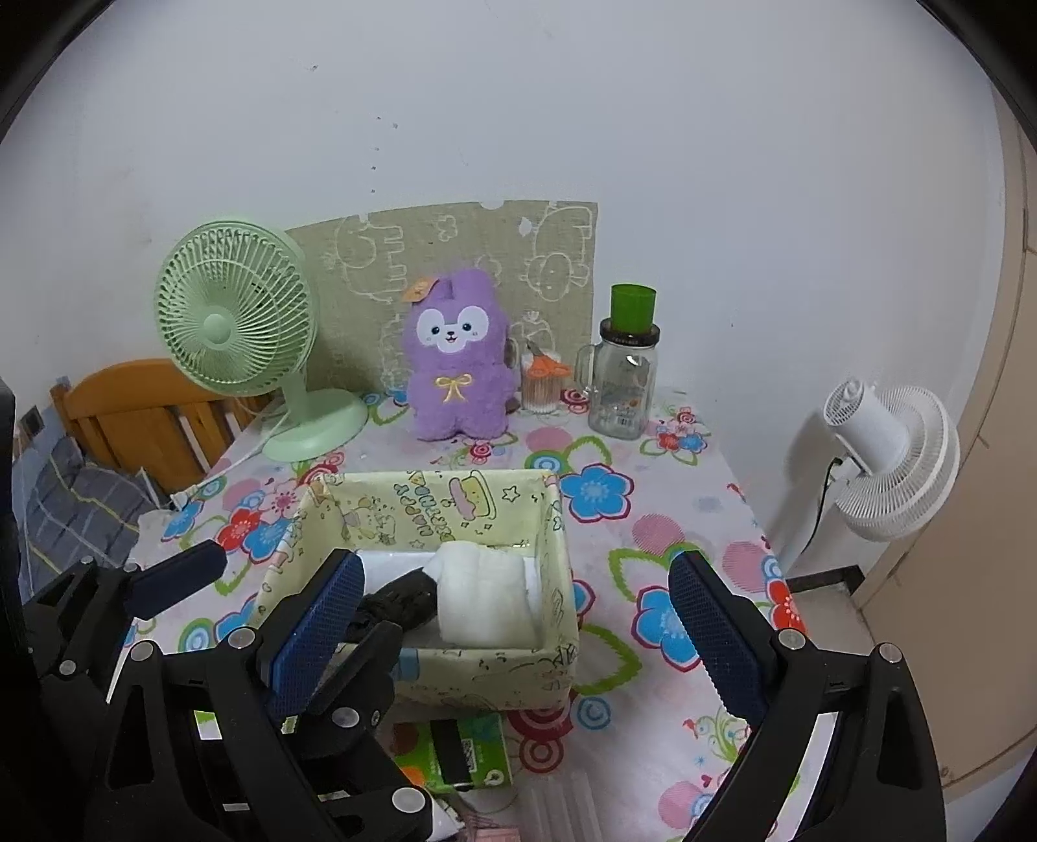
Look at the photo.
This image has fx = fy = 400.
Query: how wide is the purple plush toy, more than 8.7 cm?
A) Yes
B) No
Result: A
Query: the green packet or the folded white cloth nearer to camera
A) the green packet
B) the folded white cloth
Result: A
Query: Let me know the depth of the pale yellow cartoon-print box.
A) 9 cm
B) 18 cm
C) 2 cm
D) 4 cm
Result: B
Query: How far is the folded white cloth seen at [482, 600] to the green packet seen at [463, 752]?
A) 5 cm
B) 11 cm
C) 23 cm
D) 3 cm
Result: B
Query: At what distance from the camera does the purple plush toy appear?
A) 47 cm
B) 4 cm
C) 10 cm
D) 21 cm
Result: A
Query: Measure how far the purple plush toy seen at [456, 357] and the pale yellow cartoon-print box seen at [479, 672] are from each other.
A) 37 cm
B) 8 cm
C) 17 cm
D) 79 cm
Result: A
